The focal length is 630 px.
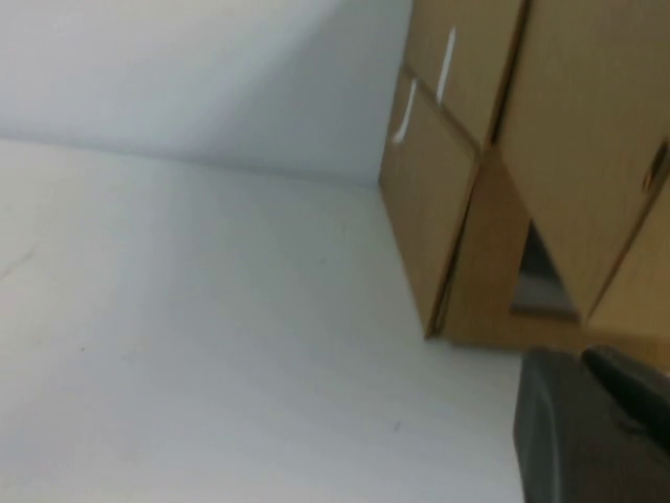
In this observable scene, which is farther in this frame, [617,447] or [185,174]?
[185,174]

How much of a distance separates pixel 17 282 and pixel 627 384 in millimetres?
456

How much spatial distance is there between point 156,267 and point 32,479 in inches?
9.27

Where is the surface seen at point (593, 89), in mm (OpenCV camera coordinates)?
(123, -79, 298)

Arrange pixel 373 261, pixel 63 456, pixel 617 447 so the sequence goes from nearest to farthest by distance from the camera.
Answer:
pixel 617 447, pixel 63 456, pixel 373 261

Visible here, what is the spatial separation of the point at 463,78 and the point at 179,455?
331mm

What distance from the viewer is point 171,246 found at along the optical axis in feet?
1.847

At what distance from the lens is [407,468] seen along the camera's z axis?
1.199 ft

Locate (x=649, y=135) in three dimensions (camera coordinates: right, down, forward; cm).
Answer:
(12.6, -4.9, 25.1)

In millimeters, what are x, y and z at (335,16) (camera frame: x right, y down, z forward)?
(8, -259, 679)

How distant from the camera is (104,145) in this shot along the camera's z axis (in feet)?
2.379

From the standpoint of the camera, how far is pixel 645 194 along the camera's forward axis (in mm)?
252

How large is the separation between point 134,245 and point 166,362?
0.565ft

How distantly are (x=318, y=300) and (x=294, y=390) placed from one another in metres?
0.127

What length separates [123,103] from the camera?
2.313 ft

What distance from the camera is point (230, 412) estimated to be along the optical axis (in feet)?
1.244

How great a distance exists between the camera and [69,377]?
0.382 m

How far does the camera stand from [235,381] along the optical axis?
40.6cm

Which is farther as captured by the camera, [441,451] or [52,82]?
[52,82]

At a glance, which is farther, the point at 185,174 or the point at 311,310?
the point at 185,174

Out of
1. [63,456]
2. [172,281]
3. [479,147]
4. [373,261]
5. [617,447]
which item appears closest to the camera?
[617,447]

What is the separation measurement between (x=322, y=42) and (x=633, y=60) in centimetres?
46.9

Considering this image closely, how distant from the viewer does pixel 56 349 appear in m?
0.404
